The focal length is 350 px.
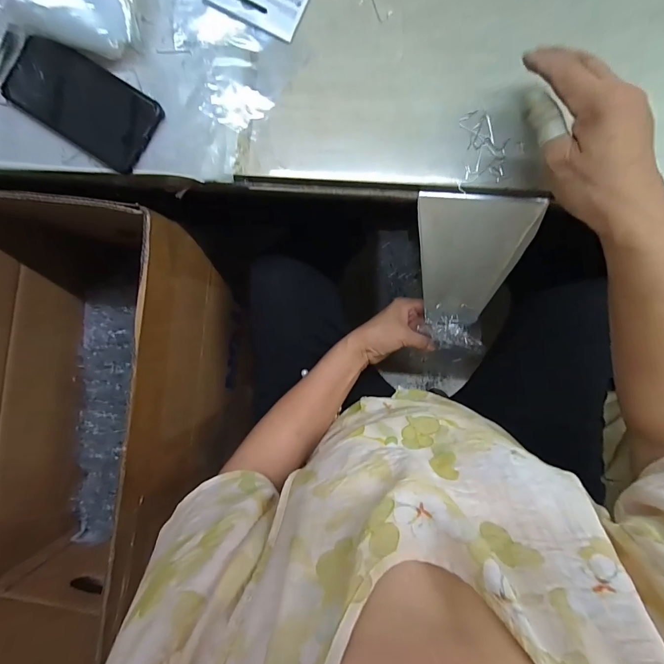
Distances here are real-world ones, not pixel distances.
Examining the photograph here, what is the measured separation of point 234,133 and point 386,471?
0.347m

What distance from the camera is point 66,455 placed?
0.690 m

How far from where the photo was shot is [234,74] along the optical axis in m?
0.347

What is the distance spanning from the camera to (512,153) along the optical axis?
0.312m

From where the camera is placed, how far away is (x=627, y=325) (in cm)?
27.6

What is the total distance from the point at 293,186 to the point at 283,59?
0.122 meters

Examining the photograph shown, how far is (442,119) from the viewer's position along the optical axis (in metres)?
0.322

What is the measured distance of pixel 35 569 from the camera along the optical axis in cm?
62.6

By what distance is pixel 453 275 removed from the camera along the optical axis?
15.49 inches

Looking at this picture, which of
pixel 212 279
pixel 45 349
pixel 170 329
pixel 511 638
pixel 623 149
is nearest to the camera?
pixel 511 638

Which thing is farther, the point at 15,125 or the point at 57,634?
the point at 57,634

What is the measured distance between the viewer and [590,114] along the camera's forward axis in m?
0.225

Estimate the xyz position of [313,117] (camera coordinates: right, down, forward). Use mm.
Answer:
(-18, -213, 340)

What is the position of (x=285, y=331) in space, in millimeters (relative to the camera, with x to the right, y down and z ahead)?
(-67, -2, 510)

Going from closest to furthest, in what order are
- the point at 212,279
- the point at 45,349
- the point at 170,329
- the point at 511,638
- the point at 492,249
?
the point at 511,638
the point at 492,249
the point at 170,329
the point at 212,279
the point at 45,349

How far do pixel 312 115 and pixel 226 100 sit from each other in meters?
0.090

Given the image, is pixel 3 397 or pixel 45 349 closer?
pixel 3 397

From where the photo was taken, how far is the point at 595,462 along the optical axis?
1.553 ft

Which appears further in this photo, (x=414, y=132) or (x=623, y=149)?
(x=414, y=132)

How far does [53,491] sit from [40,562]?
0.117 metres

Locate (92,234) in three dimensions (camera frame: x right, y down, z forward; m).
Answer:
(-0.436, -0.179, 0.631)

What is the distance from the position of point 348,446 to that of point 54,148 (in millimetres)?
432

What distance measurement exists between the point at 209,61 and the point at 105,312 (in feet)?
1.766
